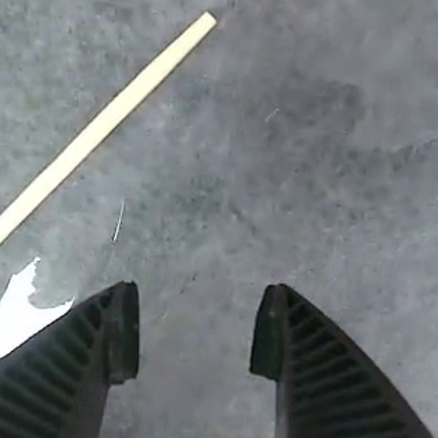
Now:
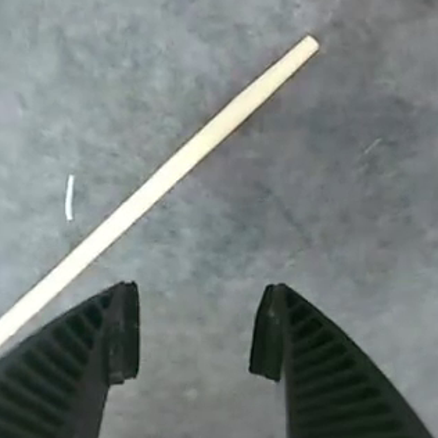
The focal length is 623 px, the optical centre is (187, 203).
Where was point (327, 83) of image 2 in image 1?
[228, 57]
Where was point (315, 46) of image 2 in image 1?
[212, 22]
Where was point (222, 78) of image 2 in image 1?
[129, 54]
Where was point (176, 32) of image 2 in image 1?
[84, 11]
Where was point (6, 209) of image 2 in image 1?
out of view
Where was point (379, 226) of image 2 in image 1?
[283, 189]
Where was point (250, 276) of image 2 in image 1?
[166, 240]
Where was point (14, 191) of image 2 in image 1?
out of view
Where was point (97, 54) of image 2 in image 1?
[11, 34]
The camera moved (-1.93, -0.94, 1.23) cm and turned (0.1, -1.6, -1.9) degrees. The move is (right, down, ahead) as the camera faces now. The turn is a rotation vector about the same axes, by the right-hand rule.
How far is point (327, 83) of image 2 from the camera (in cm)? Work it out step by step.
Same point in image 1: (228, 57)
Lens distortion: small
With the camera's turn undone = (228, 57) rotated by (-0.1, 1.6, 1.9) degrees = (250, 60)
Disparity in x = 250 − 327 = -77 px
Pixels from centre = 250 − 187 = 63 px
Depth = (focal length × move right − pixels from centre × move ahead) ÷ disparity = (623 × (-1.93) − 63 × 1.23) ÷ (-77) = (-1202.39 − 77.49) ÷ (-77) = -1279.88 ÷ (-77) = 16.6 cm
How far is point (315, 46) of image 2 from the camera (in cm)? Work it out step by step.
Same point in image 1: (212, 22)
Lens distortion: small
With the camera's turn undone = (212, 22) rotated by (-0.1, 1.6, 1.9) degrees = (235, 24)
Disparity in x = 235 − 315 = -80 px
Pixels from centre = 235 − 187 = 48 px
Depth = (focal length × move right − pixels from centre × move ahead) ÷ disparity = (623 × (-1.93) − 48 × 1.23) ÷ (-80) = (-1202.39 − 59.04) ÷ (-80) = -1261.43 ÷ (-80) = 15.8 cm
